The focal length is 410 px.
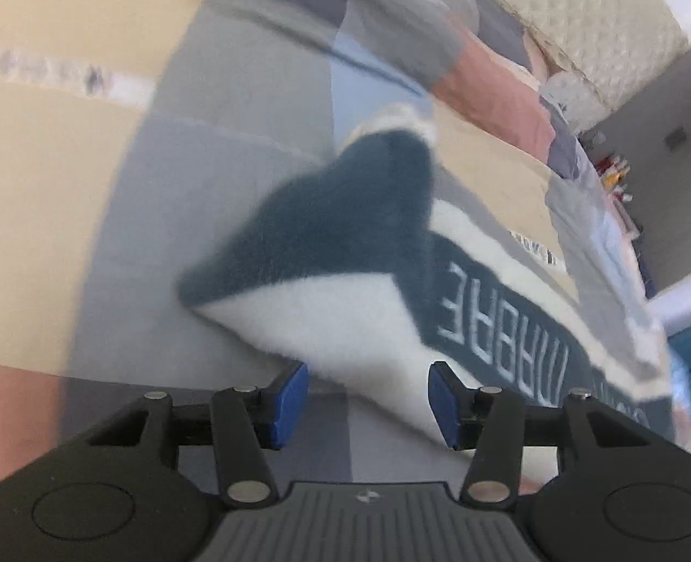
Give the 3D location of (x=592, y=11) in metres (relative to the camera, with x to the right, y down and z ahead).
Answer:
(0.562, -0.630, 0.665)

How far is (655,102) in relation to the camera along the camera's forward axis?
0.886 metres

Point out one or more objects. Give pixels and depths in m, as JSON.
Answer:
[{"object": "patchwork bedspread", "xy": [98, 151], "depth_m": 0.214}, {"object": "cream quilted headboard", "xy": [577, 6], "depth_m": 0.659}]

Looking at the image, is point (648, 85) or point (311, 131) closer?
point (311, 131)

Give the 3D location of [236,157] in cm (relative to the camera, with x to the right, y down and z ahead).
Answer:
(-7.8, -8.7, 27.6)

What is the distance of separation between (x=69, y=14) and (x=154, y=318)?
0.292 m

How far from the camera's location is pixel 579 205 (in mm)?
631

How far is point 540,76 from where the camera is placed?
720mm

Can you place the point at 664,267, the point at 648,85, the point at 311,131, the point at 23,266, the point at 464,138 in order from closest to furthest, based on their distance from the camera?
the point at 23,266, the point at 311,131, the point at 464,138, the point at 648,85, the point at 664,267

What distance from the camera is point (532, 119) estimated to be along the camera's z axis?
0.561 metres

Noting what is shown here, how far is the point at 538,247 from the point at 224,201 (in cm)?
42.0

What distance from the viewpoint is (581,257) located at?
56.8cm

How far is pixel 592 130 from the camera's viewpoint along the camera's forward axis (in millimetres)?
989

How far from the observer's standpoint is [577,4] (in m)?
0.656

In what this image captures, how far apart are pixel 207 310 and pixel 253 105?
0.188 meters

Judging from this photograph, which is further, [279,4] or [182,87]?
[279,4]

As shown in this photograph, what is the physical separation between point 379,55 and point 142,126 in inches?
12.94

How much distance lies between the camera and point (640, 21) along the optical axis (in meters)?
0.664
